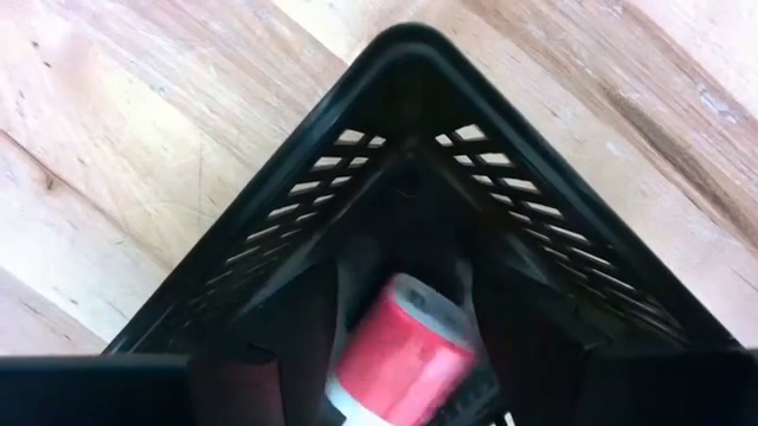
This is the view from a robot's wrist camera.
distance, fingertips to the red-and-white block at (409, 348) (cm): 2
